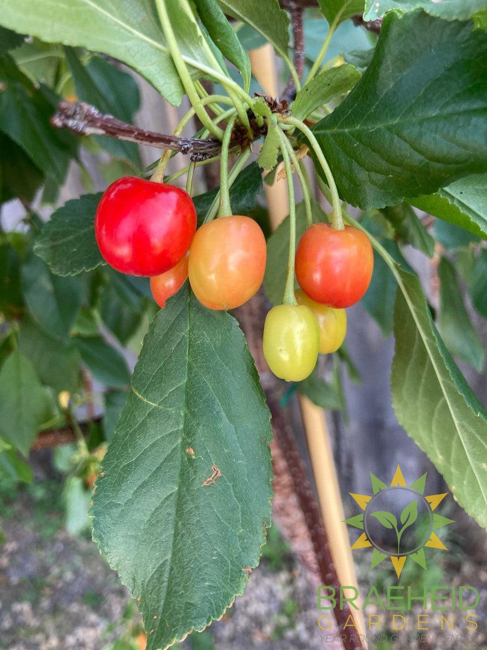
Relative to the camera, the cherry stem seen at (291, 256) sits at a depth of 16 cm.
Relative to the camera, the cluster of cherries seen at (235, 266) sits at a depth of 15 cm.
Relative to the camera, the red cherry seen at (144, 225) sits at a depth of 14 cm.
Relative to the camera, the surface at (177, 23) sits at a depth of 14 cm.
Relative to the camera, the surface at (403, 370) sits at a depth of 21 cm.
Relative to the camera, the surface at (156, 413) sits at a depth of 17 cm.
